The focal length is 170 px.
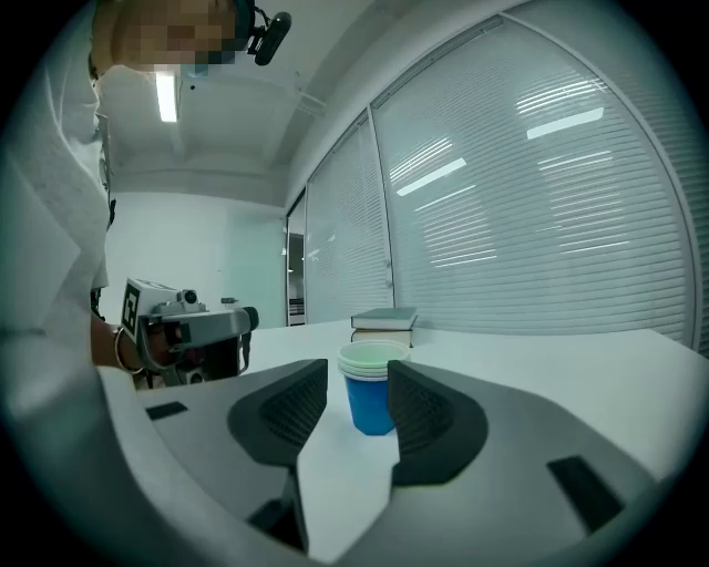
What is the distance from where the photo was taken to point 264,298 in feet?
7.071

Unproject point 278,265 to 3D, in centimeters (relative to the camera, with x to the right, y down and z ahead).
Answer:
(-111.8, -15.6, 234.6)

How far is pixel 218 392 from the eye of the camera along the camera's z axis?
4.5 cm

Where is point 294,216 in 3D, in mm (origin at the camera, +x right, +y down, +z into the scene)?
(-945, -930, 2464)

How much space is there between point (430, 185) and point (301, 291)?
2256 millimetres

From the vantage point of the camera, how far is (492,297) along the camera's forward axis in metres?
0.439

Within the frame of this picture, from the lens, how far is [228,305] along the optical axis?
1.865 meters

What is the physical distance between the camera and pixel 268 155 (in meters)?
2.301

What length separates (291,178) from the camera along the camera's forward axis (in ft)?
7.634

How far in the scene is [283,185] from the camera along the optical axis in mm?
2558

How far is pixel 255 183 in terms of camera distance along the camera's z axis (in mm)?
2292

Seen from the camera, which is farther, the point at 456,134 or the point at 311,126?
the point at 311,126

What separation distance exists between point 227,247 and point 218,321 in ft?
8.116

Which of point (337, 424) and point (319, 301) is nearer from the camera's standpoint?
point (337, 424)

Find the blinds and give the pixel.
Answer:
[533,187]

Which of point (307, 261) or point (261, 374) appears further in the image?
point (307, 261)

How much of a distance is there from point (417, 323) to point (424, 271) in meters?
0.219

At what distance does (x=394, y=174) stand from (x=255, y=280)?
7.074 feet
